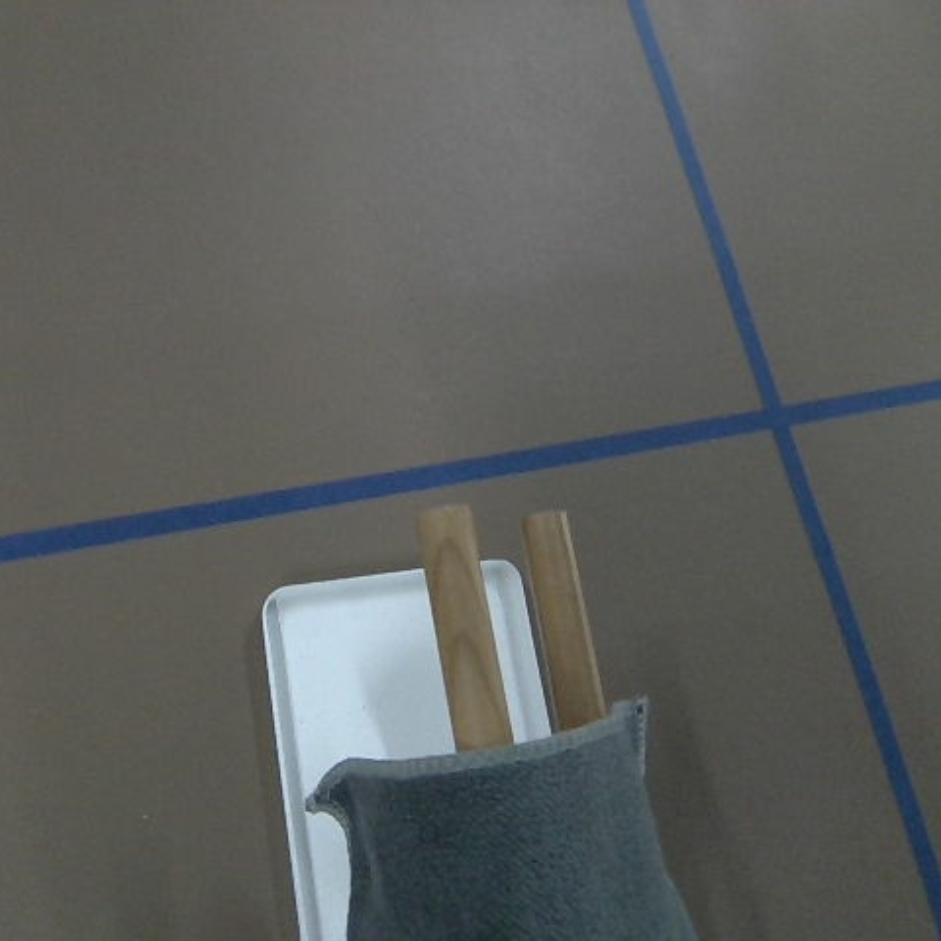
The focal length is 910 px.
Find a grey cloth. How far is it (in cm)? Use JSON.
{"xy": [524, 841], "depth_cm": 21.7}
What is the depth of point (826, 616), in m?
0.410
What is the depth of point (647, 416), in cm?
41.6
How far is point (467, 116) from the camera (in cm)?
43.6
